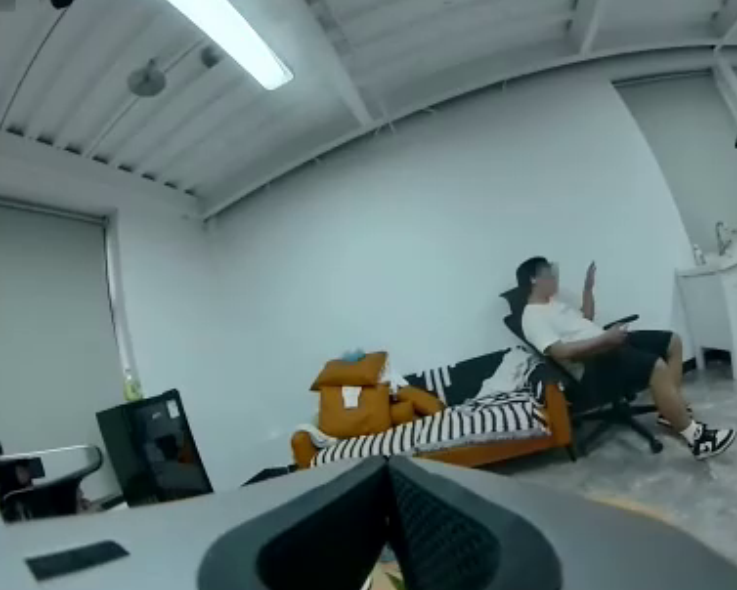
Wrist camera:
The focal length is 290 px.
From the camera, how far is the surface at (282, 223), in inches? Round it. I'd estimate 105 in.
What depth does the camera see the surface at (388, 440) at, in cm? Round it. That's 169 cm.
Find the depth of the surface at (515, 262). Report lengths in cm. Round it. It's roughly 202 cm from the lens.
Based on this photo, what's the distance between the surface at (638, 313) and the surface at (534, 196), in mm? I'd say 1174 mm.
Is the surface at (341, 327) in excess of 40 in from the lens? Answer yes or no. Yes.
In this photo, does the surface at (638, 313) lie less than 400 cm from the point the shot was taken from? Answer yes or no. Yes.
